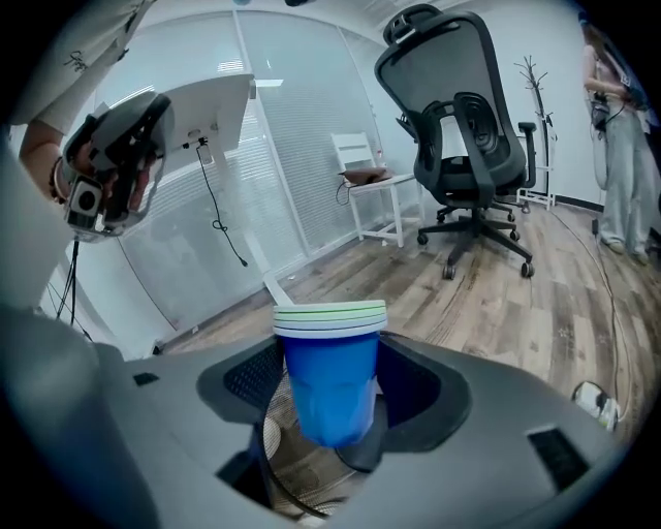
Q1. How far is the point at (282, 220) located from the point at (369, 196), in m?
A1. About 0.866 meters.

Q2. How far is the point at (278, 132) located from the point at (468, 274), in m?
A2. About 1.346 meters.

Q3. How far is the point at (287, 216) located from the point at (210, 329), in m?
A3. About 0.861 meters.

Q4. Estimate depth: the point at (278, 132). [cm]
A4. About 82.4 centimeters.

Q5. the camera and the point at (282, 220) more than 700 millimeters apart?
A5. Yes.

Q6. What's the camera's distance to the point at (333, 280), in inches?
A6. About 34.3 inches.

